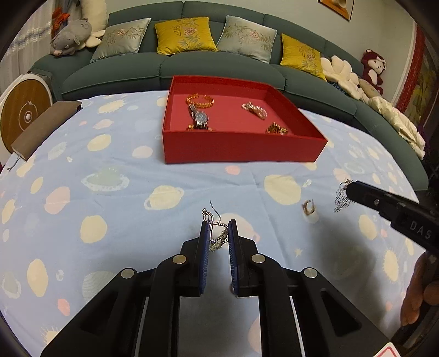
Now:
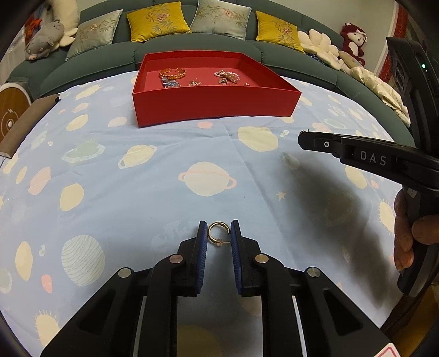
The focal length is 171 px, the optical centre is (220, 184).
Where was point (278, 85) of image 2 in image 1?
[306, 130]
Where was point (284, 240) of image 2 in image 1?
hidden
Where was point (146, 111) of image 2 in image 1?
[174, 149]
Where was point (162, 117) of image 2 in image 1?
[190, 157]
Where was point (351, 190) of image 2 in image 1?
[361, 243]
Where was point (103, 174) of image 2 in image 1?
[128, 212]
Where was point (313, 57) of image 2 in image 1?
[334, 85]
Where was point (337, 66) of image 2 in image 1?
[356, 95]
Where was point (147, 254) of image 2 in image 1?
hidden
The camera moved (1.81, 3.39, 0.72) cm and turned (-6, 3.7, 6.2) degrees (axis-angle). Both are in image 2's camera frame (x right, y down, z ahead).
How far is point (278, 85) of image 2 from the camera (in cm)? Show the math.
Same point in image 1: (306, 130)
Lens distortion: too large to triangulate
Depth by eye ≈ 25.9 cm
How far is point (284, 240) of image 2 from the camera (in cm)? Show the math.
Same point in image 1: hidden, so can't triangulate
Depth by eye ≈ 13.4 cm
